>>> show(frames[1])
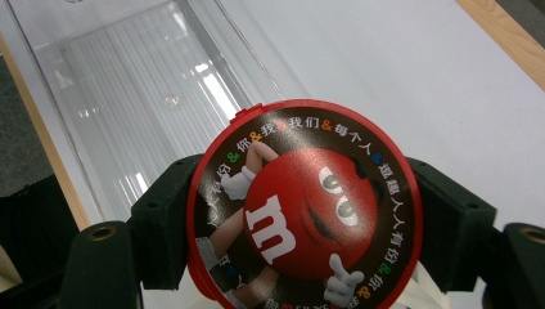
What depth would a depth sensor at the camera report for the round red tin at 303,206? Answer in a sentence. Judging by eye, the round red tin at 303,206 is 7 cm from the camera.
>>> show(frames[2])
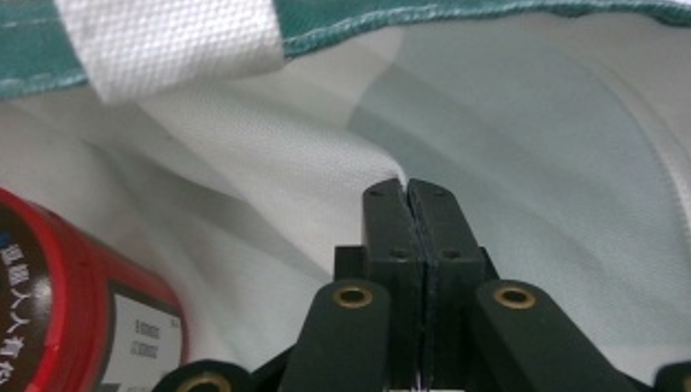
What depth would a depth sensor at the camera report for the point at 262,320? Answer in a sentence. Seen from the camera, the point at 262,320 lies at a depth of 16 cm.
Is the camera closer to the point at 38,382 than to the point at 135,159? yes
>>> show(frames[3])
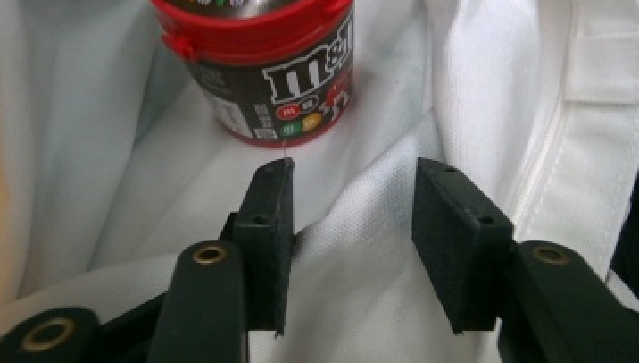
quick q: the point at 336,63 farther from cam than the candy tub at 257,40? yes
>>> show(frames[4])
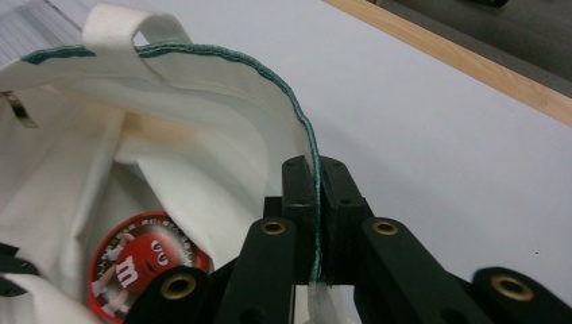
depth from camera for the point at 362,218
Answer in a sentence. The distance between the lens and the point at 362,218 is 8 cm.
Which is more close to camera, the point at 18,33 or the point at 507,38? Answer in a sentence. The nearer to the camera, of the point at 18,33 and the point at 507,38, is the point at 18,33.
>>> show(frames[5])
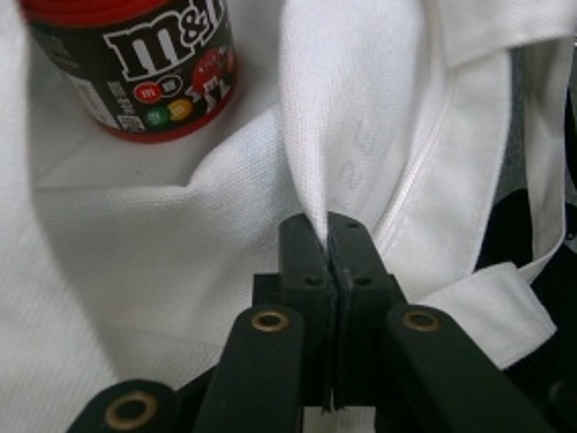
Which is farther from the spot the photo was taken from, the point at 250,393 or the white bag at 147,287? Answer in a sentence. Between the point at 250,393 and the white bag at 147,287, the more distant from the lens is the white bag at 147,287.
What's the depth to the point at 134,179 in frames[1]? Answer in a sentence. The depth of the point at 134,179 in frames[1] is 27 cm.
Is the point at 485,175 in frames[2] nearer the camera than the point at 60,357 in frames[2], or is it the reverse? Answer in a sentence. Of the point at 485,175 in frames[2] and the point at 60,357 in frames[2], the lower depth value goes to the point at 60,357 in frames[2].
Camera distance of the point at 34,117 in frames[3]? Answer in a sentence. Looking through the camera, the point at 34,117 in frames[3] is about 13 cm away.
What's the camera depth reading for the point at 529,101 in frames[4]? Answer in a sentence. The camera is separated from the point at 529,101 in frames[4] by 37 cm.
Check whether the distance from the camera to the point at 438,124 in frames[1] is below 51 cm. yes
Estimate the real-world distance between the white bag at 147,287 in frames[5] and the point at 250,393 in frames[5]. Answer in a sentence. The estimated distance from the point at 250,393 in frames[5] to the white bag at 147,287 in frames[5] is 7 cm.
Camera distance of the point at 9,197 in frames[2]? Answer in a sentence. Measured from the camera, the point at 9,197 in frames[2] is 10 cm away.
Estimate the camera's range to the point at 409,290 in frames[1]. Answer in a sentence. The point at 409,290 in frames[1] sits 24 cm from the camera.
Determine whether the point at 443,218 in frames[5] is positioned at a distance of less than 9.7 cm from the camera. no
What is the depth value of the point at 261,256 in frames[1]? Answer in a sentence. The camera depth at the point at 261,256 in frames[1] is 7 cm.
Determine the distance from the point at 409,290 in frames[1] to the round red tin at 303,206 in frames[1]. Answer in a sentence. As the crow flies, the point at 409,290 in frames[1] to the round red tin at 303,206 in frames[1] is 22 cm.
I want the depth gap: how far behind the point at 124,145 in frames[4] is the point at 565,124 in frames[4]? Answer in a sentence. The camera's distance to the point at 565,124 in frames[4] is greater than its distance to the point at 124,145 in frames[4] by 9 cm.
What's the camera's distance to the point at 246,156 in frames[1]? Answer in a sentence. Looking through the camera, the point at 246,156 in frames[1] is about 7 cm away.
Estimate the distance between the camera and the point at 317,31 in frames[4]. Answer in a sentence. The point at 317,31 in frames[4] is at a depth of 40 cm.
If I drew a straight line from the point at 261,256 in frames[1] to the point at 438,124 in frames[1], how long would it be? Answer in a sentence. The estimated distance from the point at 438,124 in frames[1] to the point at 261,256 in frames[1] is 31 cm.
